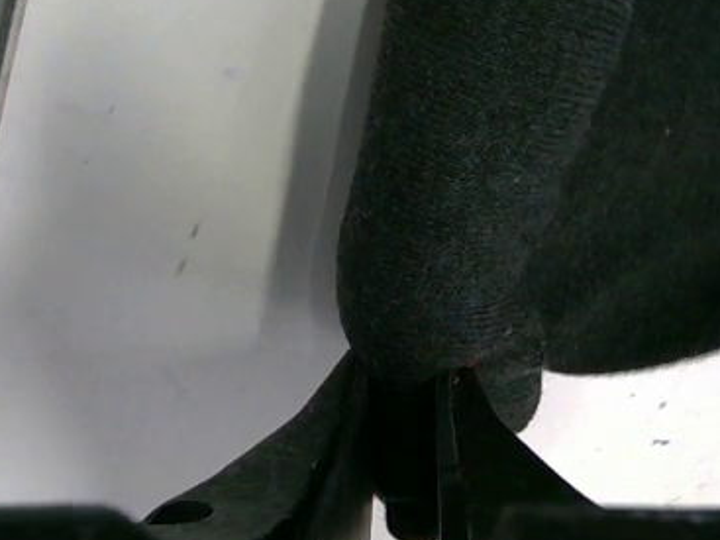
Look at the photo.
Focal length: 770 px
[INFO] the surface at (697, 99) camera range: 14.5 centimetres
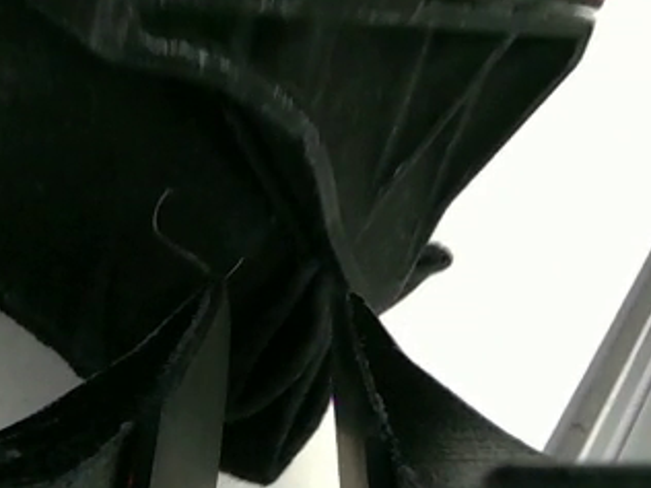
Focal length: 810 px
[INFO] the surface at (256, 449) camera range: 19.1 centimetres
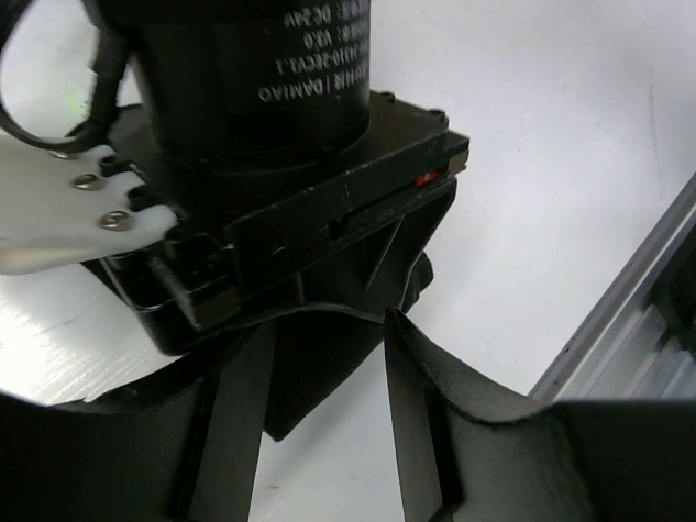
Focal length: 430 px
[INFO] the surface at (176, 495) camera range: 6.7 centimetres
